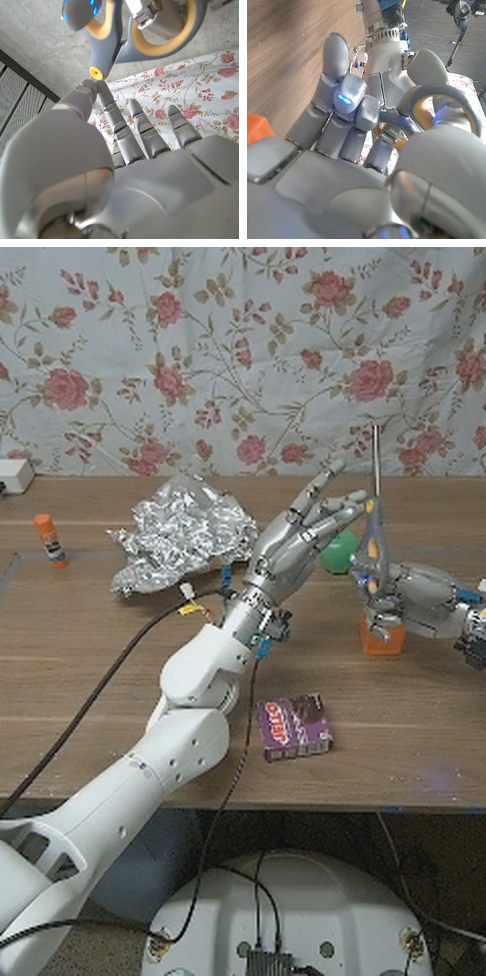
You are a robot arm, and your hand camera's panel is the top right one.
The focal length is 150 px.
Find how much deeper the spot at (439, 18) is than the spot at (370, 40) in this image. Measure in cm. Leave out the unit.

143.2

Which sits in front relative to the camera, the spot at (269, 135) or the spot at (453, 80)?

spot at (269, 135)

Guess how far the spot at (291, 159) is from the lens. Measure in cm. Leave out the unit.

7.0

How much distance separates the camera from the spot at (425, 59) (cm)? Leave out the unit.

19.5

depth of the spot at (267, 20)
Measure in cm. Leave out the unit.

18.4

